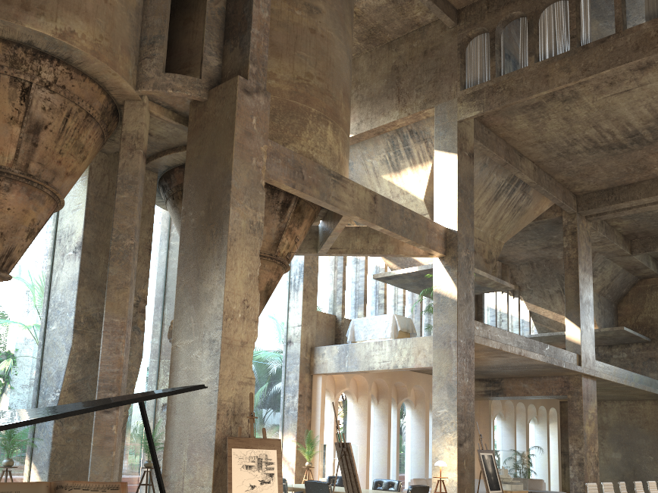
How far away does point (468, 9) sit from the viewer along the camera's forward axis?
16.1m

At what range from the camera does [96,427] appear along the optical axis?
860 centimetres

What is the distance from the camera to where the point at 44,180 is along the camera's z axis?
30.5 ft

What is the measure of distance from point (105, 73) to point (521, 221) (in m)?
14.4

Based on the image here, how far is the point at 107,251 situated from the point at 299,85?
4.44m

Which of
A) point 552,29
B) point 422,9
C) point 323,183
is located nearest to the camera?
point 323,183

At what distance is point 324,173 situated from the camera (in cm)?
1201

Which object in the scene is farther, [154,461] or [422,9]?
[422,9]

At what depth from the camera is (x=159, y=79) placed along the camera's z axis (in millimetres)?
9773

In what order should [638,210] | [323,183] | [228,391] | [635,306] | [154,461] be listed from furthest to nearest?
[635,306]
[638,210]
[323,183]
[228,391]
[154,461]

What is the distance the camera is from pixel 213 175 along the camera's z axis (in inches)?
370

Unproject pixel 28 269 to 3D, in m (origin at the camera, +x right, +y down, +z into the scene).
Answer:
(-19.48, 1.51, 42.81)

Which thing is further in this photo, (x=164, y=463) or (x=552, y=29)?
(x=552, y=29)

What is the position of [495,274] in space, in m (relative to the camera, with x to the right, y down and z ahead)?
(6.32, 1.09, 25.58)

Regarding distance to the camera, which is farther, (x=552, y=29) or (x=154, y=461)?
(x=552, y=29)

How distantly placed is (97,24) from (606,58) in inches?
373

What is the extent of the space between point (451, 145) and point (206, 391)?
9224mm

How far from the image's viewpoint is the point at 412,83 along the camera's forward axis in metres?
16.7

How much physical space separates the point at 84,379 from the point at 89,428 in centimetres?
86

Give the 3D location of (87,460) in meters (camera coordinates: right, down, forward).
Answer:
(-4.05, 3.56, 10.71)

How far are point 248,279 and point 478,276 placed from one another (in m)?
10.5

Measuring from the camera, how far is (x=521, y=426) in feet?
82.9

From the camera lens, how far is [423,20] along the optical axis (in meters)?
16.7
